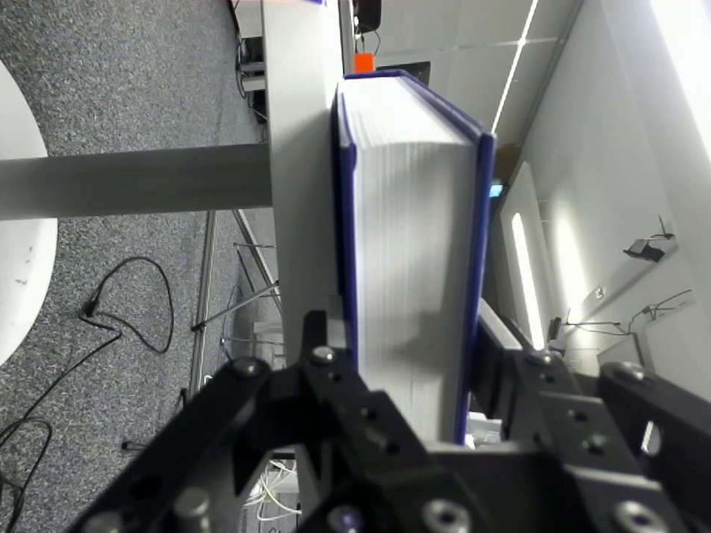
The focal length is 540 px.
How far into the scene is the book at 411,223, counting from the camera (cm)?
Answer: 13.3 centimeters
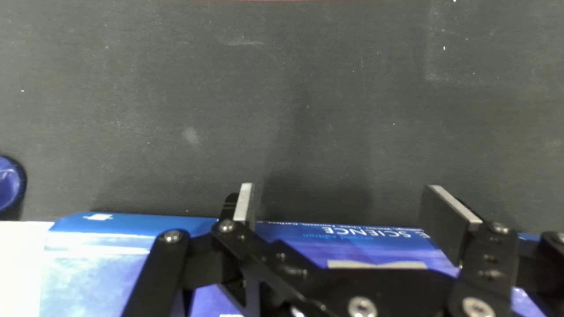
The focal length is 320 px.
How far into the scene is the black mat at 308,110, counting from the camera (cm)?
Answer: 18.7 centimeters
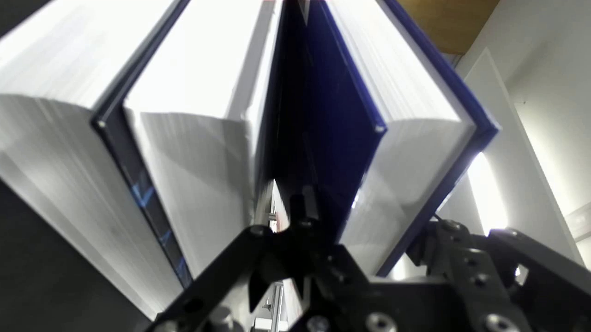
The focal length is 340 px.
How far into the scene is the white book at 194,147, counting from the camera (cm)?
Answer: 10.5 centimeters
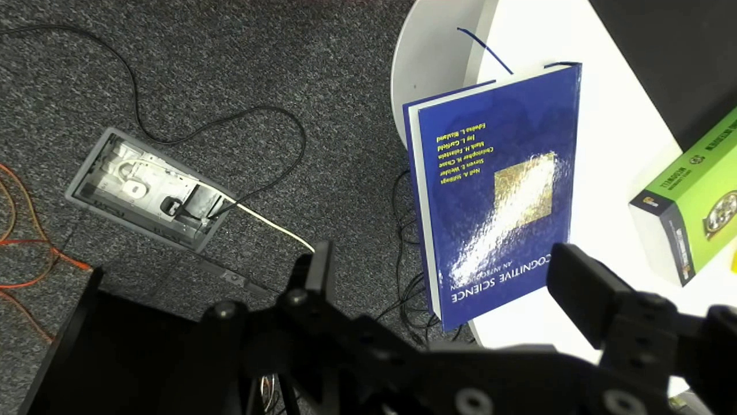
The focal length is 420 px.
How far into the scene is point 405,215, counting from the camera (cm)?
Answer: 122.4 centimeters
